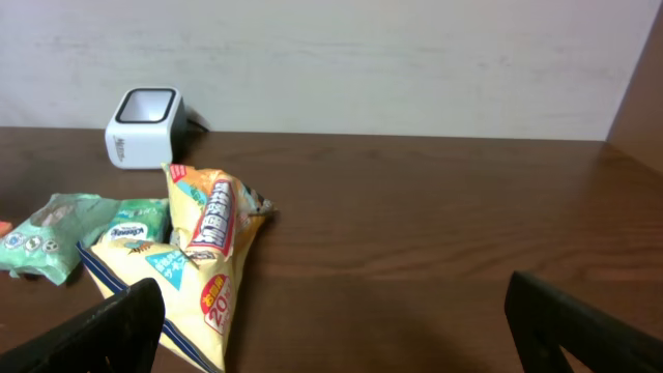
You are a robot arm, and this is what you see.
Who's farther from the camera here, pixel (545, 178) or pixel (560, 327)?
pixel (545, 178)
Which is the more distant of pixel (404, 274) and pixel (368, 104)?
pixel (368, 104)
Tell me the distance from the viewpoint to pixel (520, 153). (Unit: cm)
55.0 centimeters
Guess how far pixel (470, 49) is from the lens. (Unit: cm)
52.9 centimeters
Tell me how far into the scene pixel (154, 208) sits, measured from the camera. (Unit: cm)
35.1 centimeters
Give the 3D distance separating pixel (560, 327) and pixel (368, 104). (Unit: cm)
53.0 centimeters
